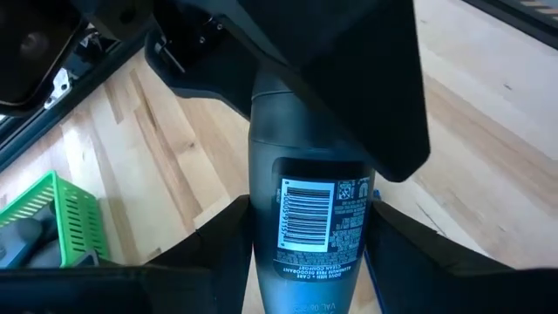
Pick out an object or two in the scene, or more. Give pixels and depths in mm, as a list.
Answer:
- dark grey deodorant bottle (310, 217): 84 mm

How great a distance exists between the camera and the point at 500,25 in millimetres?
230

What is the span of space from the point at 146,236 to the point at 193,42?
228mm

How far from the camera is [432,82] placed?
23.4cm

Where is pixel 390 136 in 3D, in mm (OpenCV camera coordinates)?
(23, -5, 61)

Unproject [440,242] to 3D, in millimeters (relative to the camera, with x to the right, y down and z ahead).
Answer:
(40, 21, 70)

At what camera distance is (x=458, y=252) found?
0.064 m

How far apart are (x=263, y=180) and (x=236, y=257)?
25 mm

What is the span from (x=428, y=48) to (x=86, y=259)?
1.131ft

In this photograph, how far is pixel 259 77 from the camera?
0.093m

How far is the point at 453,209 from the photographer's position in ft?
0.647

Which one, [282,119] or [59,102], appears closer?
[282,119]

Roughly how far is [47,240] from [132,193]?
0.086 m

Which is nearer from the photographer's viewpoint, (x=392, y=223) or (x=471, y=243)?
(x=392, y=223)

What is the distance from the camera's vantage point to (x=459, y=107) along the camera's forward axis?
21.9 cm

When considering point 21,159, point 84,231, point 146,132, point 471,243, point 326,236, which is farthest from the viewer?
point 21,159

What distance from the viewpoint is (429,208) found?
203mm

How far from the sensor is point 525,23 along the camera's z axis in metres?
0.221
